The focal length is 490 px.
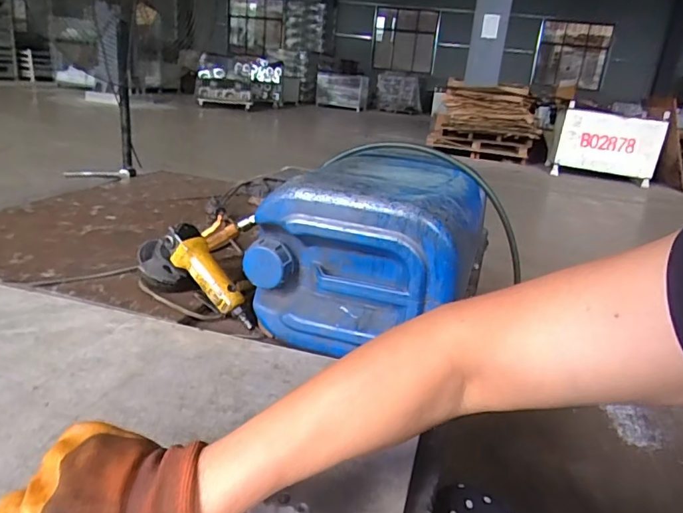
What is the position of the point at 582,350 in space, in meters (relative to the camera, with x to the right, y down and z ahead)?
(0.128, 0.050, 0.258)

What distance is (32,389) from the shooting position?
21.75 inches

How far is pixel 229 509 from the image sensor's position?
1.040 feet

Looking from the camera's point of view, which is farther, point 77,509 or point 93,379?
point 93,379

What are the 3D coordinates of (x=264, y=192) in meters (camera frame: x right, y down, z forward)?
(-0.218, -0.181, 1.384)

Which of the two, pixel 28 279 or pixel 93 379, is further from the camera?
pixel 28 279

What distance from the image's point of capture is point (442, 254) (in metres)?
0.588

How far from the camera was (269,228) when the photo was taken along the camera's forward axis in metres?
0.671

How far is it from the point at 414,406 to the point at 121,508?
19.5 cm

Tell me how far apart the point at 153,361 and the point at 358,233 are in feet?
0.983

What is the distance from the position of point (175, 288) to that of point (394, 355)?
21.53 inches

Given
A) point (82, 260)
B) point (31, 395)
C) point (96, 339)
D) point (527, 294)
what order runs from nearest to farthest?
1. point (527, 294)
2. point (31, 395)
3. point (96, 339)
4. point (82, 260)

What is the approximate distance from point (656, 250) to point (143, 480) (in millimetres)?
336

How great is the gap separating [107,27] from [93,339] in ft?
5.814

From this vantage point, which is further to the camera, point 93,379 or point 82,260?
point 82,260

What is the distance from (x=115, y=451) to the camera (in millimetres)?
333

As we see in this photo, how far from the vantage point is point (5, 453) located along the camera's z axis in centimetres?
46.6

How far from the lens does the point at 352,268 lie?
0.660 meters

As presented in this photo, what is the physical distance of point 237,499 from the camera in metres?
0.318

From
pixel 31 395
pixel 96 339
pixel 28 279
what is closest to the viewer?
pixel 31 395

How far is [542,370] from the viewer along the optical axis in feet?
0.895

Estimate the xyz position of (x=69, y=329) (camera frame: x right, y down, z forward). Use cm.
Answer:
(-36.3, 9.8, 66.9)

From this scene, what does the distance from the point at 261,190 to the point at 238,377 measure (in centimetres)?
86.4
